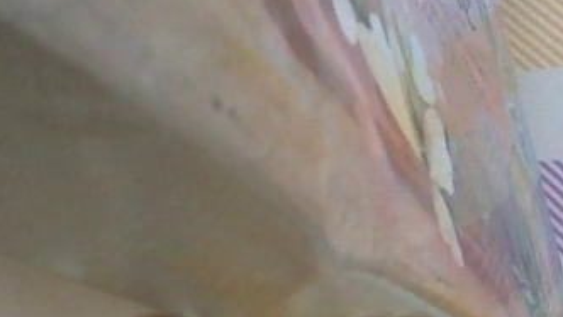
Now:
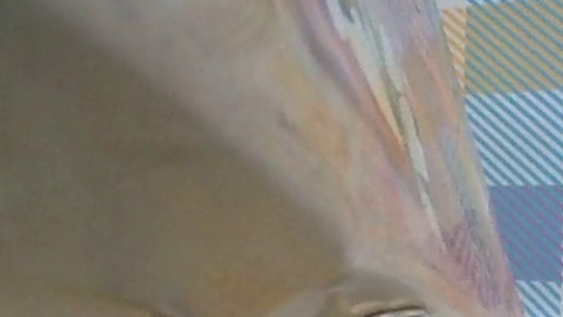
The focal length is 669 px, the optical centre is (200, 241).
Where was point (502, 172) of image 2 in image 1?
out of view
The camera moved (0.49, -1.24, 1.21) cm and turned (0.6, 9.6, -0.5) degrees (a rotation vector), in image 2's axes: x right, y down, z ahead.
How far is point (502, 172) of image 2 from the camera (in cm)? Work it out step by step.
Match in image 1: out of view, so can't triangulate
Estimated depth ≈ 62.3 cm
